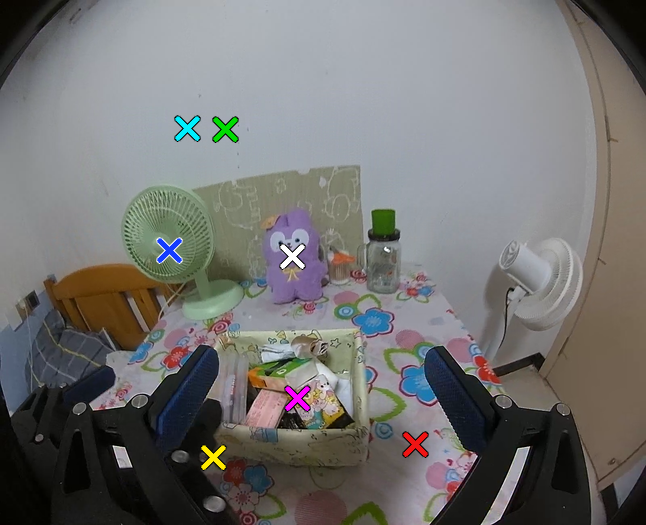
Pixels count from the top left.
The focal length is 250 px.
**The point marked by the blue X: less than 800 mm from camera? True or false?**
true

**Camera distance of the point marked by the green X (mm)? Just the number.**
507

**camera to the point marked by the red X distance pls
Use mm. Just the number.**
239

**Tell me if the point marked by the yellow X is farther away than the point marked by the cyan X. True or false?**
false

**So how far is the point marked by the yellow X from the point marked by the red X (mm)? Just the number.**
259

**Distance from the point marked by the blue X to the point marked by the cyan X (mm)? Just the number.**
352

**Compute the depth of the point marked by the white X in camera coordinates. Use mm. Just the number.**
544

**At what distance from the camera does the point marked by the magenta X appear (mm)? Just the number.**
244

